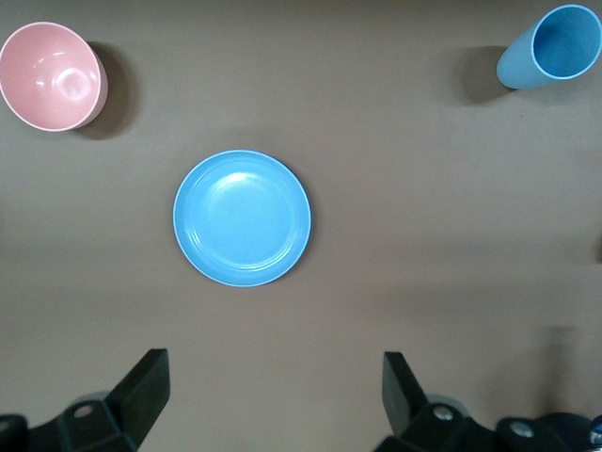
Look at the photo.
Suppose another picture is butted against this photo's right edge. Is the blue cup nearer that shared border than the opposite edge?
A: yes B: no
A
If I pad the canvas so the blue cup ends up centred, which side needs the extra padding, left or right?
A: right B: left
A
